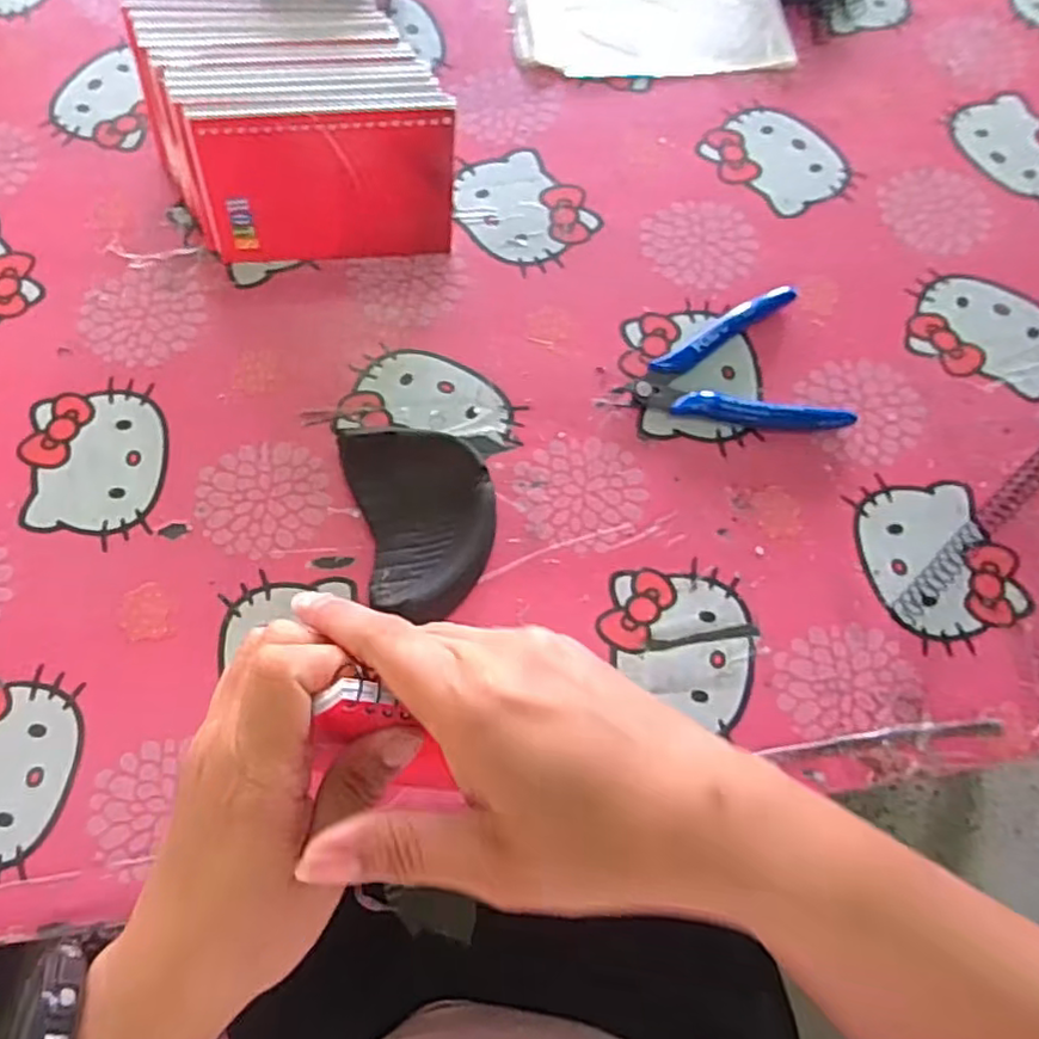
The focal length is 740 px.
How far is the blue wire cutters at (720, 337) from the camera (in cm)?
39.3
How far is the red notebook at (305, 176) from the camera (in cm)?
39.3
